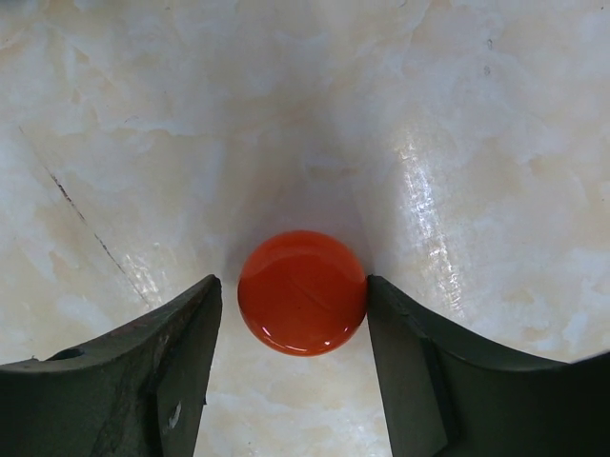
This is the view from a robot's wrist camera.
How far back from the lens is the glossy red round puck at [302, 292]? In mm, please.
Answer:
133 millimeters
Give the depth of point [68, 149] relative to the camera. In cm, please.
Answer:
14.4 centimeters
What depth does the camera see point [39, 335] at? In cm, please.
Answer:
16.9 centimeters
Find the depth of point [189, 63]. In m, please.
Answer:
0.133 meters
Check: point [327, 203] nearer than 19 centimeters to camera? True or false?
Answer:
true
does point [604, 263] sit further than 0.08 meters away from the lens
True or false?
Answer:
true
